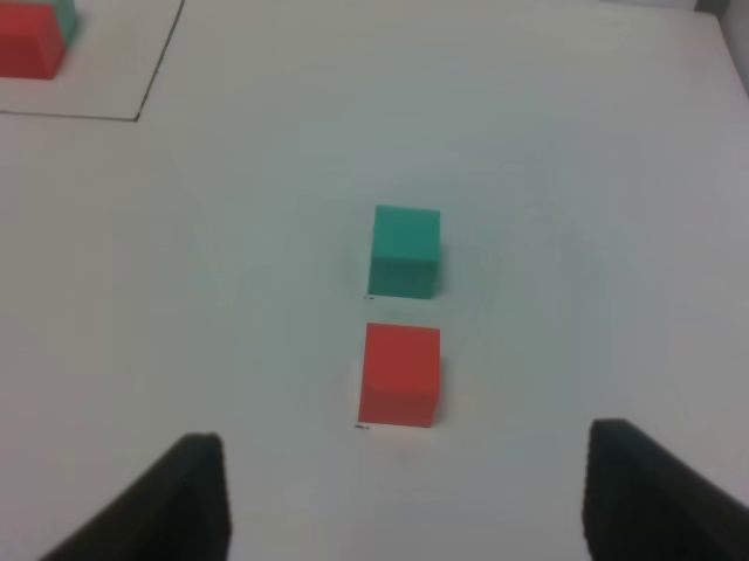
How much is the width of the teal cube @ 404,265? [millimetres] Measured across, the teal cube @ 404,265 comes to 39 millimetres.
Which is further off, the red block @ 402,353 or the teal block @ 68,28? Of the red block @ 402,353 and the teal block @ 68,28, the one farther from the camera is the teal block.
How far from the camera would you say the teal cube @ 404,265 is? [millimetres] In this image, the depth of the teal cube @ 404,265 is roughly 417 millimetres.
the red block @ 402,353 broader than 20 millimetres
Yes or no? yes
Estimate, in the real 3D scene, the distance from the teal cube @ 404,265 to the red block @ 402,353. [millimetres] As the crow flies, the teal cube @ 404,265 to the red block @ 402,353 is 66 millimetres.
